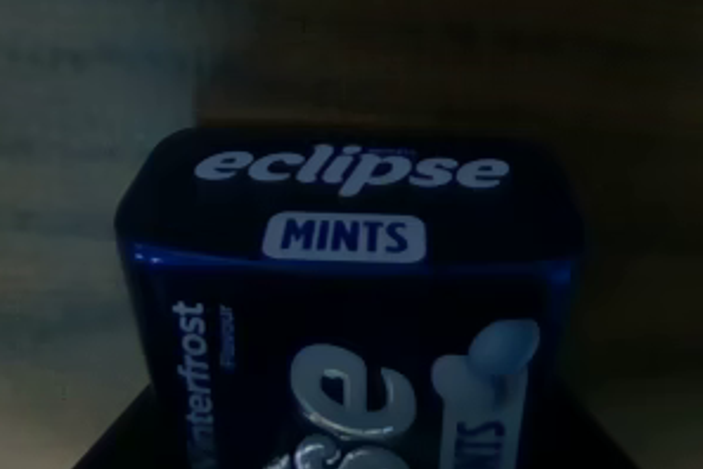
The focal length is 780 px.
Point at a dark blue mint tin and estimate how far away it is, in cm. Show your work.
Position in the image: (351, 259)
Edges: (143, 336), (559, 336)
Apparent size = 559 - 143 = 416 px
Real size: about 3.4 cm
Depth = focal length * real size / apparent size = 780 * 3.4 / 416 = 6.4 cm
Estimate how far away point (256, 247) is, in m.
0.060
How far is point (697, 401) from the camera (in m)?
0.095
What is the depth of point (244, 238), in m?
0.061
